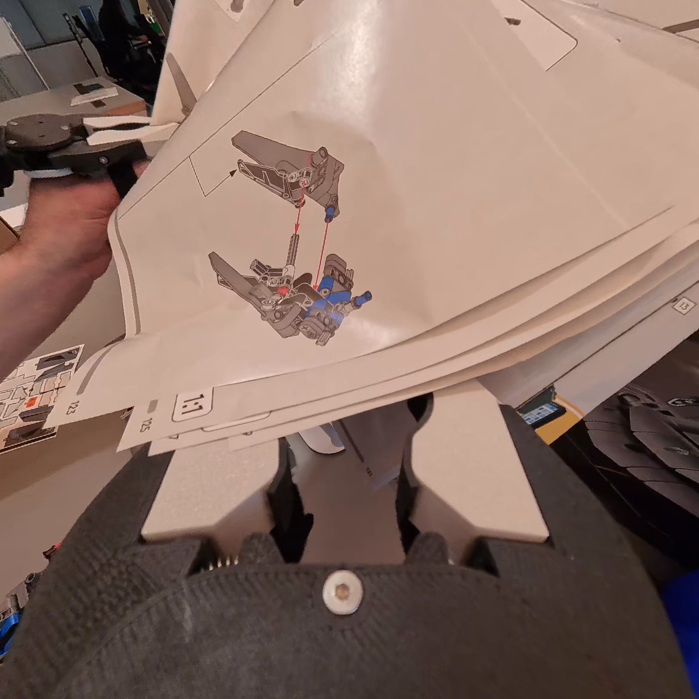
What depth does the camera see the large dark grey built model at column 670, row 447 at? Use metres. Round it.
around 0.19 m
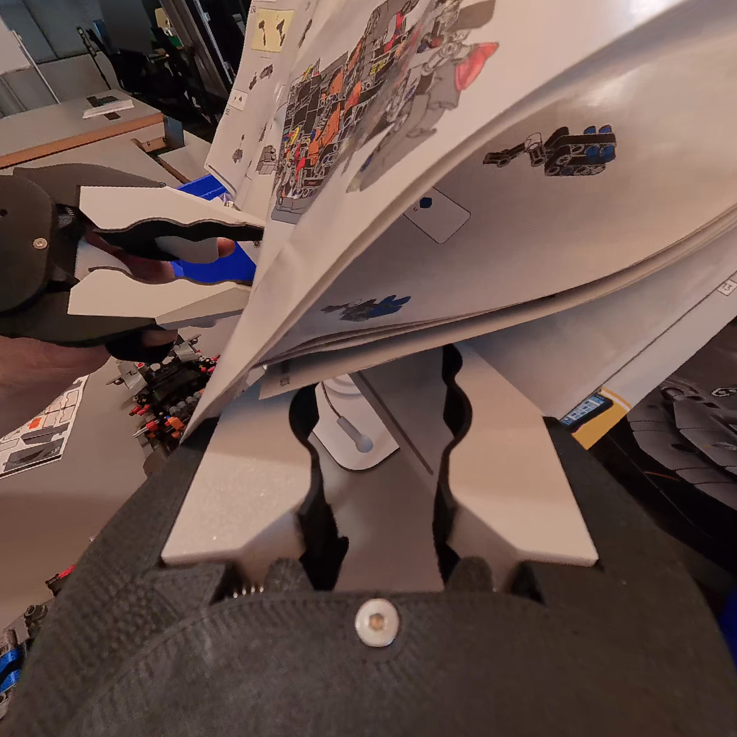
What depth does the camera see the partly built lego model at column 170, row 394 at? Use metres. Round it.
around 0.39 m
